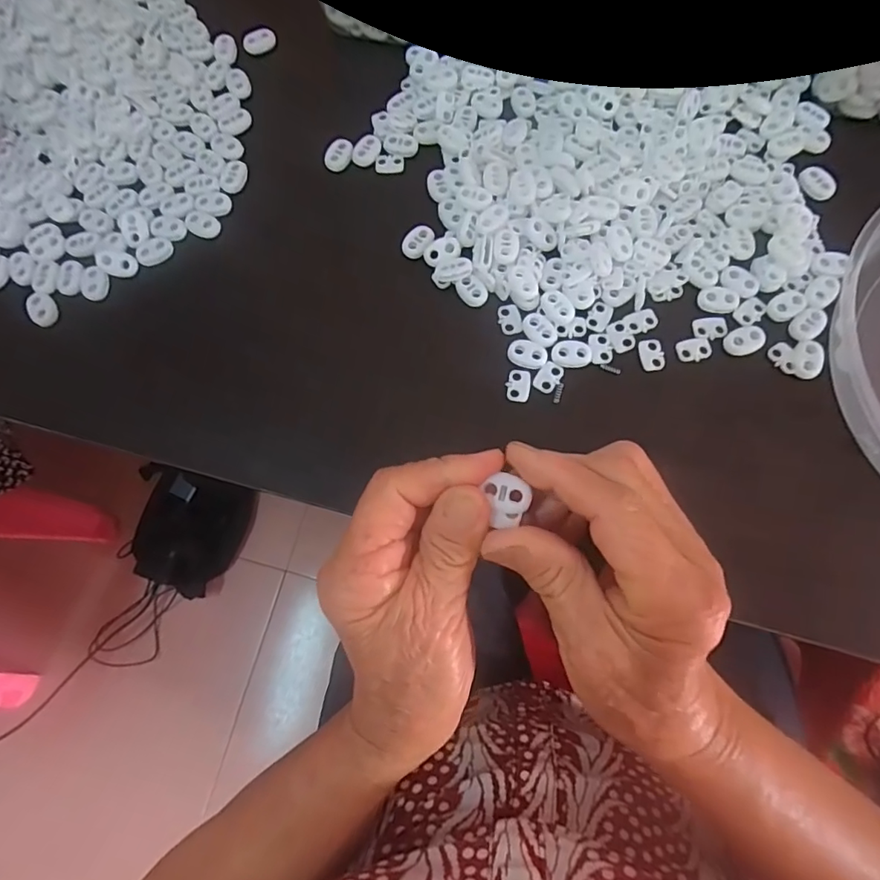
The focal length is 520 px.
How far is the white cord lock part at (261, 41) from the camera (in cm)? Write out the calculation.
Endpoints: (242, 42), (276, 42)
Physical span ≈ 2.4 cm
Span in the image = 276 - 242 = 34 px
Distance from the camera = focal length × physical span / span in the image = 520 × 2.4 / 34 = 36.7 cm
